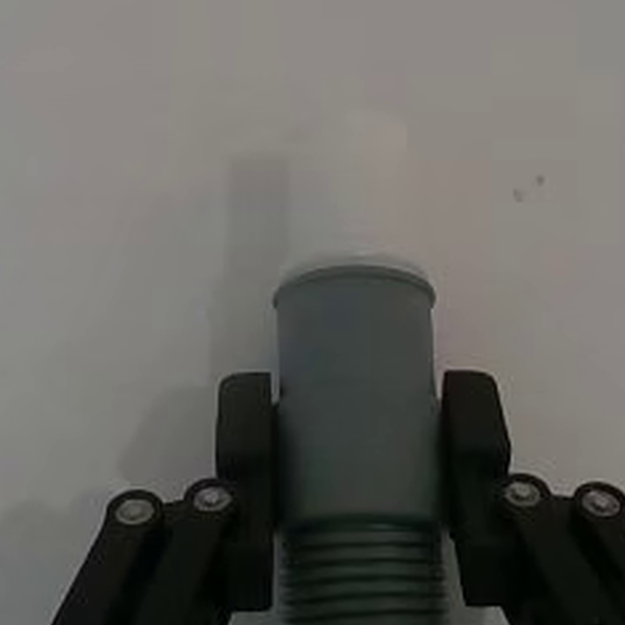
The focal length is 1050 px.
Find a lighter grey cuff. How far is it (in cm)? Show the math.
Pixel: (355, 405)
Endpoints: (281, 445), (437, 441)
Span in pixels = √((437 - 281)² + (445 - 441)²) = 156 px
Actual span ≈ 2.2 cm
Distance = focal length · actual span / span in pixels = 1050 · 2.2 / 156 = 14.8 cm
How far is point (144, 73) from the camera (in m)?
0.18
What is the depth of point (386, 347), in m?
0.15
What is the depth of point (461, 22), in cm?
19.8
